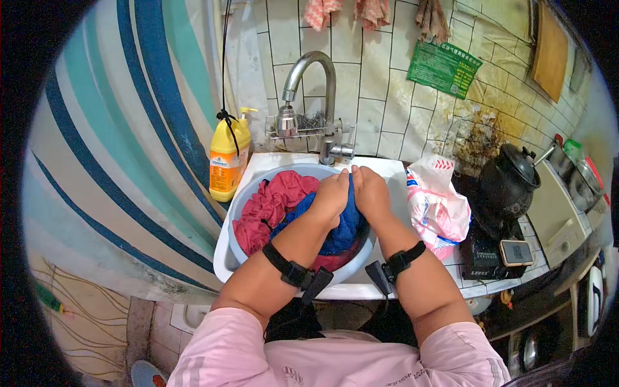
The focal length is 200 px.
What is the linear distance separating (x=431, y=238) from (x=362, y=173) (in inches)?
8.89

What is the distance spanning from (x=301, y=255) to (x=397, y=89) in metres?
0.461

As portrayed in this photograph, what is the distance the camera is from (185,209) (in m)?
0.354

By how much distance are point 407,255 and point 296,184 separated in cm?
32.0

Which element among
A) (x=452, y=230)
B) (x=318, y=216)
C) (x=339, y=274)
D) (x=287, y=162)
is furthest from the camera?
(x=287, y=162)

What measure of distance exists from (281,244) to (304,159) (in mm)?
355

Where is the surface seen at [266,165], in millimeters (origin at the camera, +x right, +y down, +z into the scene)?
(-180, -112, 582)

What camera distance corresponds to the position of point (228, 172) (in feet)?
1.493

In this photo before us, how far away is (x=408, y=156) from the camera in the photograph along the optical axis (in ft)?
1.929

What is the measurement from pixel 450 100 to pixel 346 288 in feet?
1.866

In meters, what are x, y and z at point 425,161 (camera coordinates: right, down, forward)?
(0.234, -0.095, 0.414)

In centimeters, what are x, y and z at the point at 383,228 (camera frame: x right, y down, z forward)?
(10.6, 4.7, 34.5)

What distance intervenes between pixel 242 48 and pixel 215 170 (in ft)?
1.101

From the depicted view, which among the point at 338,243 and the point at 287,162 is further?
the point at 287,162

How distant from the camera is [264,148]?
0.629m

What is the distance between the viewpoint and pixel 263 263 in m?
0.293

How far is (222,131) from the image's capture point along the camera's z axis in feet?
1.285

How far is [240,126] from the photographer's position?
467 mm

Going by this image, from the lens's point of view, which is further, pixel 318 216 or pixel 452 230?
pixel 452 230

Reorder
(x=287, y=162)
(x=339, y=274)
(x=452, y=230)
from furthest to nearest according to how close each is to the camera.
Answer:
(x=287, y=162), (x=452, y=230), (x=339, y=274)

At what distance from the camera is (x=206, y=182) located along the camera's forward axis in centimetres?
46.5

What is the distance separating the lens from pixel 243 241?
1.253ft

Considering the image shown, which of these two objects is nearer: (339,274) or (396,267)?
(396,267)
